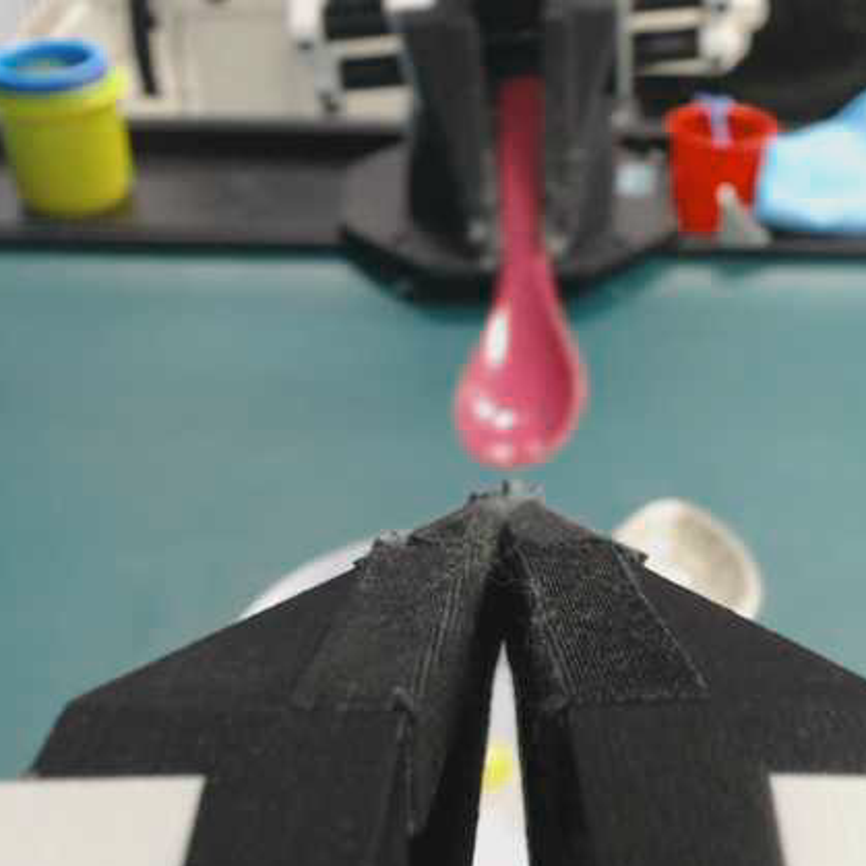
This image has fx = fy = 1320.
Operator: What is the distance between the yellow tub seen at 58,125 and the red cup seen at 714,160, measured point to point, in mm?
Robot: Just about 390 millimetres.
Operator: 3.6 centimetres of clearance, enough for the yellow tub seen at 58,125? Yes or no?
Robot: No
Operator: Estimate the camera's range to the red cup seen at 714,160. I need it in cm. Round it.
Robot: The depth is 80 centimetres.
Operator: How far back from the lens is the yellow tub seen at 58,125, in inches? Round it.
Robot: Depth: 30 inches.
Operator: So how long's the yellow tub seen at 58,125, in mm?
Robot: It's 108 millimetres long.
